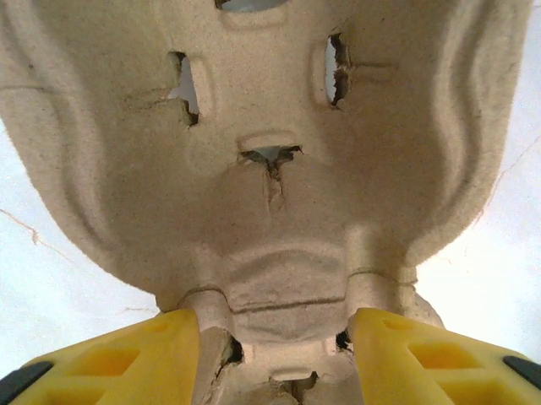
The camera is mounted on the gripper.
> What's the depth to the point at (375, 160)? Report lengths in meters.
approx. 0.097 meters
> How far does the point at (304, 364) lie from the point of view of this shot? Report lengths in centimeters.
approx. 14.8 centimeters
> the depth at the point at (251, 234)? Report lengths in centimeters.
approx. 8.5 centimeters
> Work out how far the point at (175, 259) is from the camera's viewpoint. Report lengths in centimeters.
approx. 8.6 centimeters
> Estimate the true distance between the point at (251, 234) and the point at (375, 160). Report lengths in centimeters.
approx. 4.3 centimeters
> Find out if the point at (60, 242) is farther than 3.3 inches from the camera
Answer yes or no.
yes
